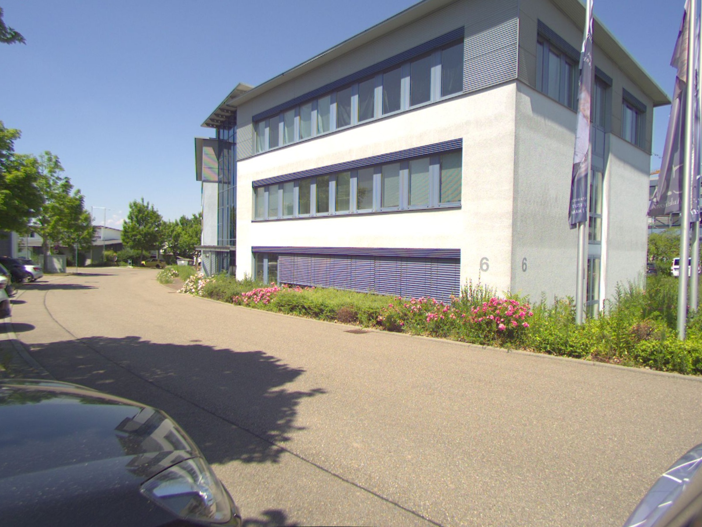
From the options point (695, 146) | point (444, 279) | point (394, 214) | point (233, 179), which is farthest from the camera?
point (233, 179)

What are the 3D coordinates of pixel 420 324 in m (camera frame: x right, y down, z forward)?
(1.54, 1.30, 9.78)

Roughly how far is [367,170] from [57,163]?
32.0m

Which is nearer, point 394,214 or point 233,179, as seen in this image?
point 394,214

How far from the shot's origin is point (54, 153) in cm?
3437

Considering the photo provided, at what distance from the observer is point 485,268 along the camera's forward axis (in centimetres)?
1276

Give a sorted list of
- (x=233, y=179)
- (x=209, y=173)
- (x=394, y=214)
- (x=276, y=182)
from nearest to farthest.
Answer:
(x=394, y=214)
(x=276, y=182)
(x=233, y=179)
(x=209, y=173)

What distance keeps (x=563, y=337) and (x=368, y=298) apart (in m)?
5.15

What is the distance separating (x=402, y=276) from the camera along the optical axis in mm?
15088

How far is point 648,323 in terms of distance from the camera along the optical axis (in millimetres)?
7531

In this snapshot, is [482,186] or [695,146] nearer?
[695,146]

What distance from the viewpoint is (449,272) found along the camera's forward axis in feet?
45.0

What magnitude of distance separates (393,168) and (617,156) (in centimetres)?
899

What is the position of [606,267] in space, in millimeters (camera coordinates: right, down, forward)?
(9862, 145, 17458)

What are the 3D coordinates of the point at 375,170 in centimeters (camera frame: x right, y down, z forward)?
(90, -327, 1595)

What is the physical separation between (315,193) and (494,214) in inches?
330

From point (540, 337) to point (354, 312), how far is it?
4.63 m

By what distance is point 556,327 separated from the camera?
329 inches

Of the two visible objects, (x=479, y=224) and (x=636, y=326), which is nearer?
(x=636, y=326)

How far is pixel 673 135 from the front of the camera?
7.43 meters

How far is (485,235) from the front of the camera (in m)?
12.7

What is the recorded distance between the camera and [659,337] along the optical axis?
7.39 meters

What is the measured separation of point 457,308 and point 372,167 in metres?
7.86
